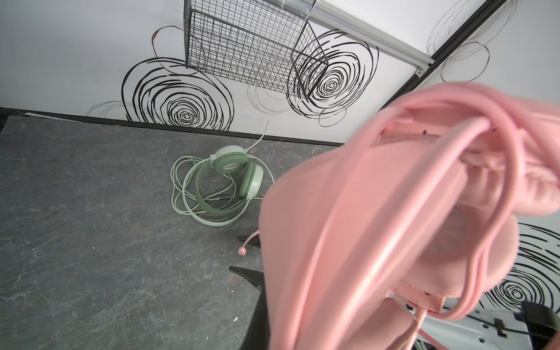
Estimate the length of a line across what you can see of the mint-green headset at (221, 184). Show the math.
Physical span ≈ 18.7 cm
Endpoints: (213, 154), (232, 221)
Apparent span = √((232 - 213)² + (221 - 154)²) = 70 px
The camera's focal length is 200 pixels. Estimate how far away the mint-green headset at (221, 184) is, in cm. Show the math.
Depth = focal length · physical span / apparent span = 200 · 18.7 / 70 = 53.4 cm
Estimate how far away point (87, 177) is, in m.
0.46
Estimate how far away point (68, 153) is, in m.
0.47
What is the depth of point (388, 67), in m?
0.68
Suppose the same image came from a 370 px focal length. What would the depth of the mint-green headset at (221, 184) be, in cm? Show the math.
Depth = focal length · physical span / apparent span = 370 · 18.7 / 70 = 98.8 cm
